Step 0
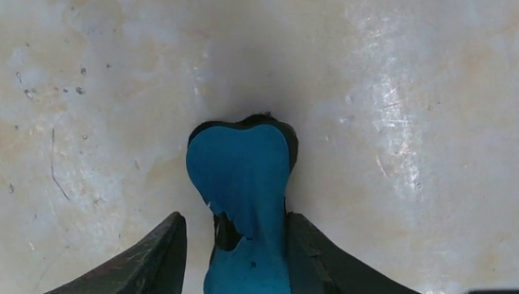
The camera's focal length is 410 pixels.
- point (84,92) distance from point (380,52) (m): 0.114
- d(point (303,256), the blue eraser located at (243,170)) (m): 0.050
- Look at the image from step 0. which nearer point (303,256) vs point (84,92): point (303,256)
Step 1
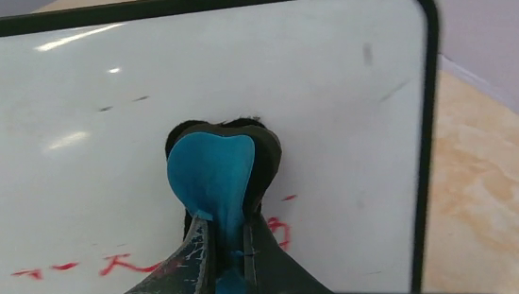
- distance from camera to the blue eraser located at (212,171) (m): 0.126
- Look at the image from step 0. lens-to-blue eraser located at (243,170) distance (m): 0.142
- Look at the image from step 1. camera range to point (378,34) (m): 0.137
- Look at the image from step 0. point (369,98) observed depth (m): 0.153
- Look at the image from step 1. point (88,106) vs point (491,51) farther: point (491,51)
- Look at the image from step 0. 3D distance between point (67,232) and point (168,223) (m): 0.083
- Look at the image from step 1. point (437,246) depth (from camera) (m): 0.291
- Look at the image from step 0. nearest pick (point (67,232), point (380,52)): point (380,52)
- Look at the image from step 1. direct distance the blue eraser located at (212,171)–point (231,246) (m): 0.024
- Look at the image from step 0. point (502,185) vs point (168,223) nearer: point (168,223)
